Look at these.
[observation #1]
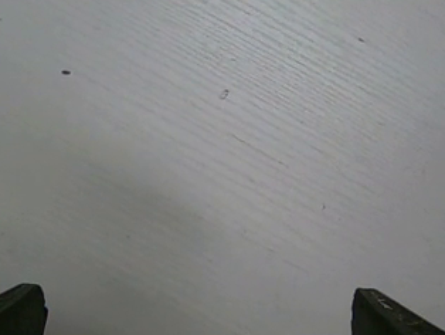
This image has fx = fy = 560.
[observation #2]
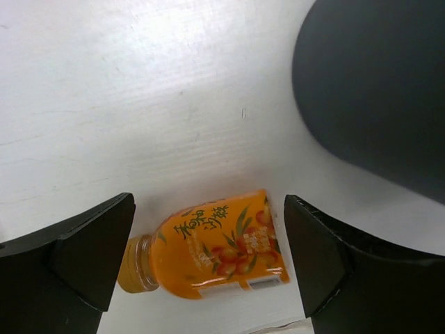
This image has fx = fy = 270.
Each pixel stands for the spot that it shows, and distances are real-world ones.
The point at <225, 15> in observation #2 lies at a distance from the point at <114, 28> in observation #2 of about 0.077 m.
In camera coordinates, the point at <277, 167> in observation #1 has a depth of 0.282 m.
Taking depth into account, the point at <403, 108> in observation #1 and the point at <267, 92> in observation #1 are 0.072 m apart.
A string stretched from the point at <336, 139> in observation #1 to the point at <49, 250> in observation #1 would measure 0.153 m.
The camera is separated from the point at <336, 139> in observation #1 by 0.287 m.
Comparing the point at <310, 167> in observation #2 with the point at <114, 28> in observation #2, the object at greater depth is the point at <310, 167> in observation #2.
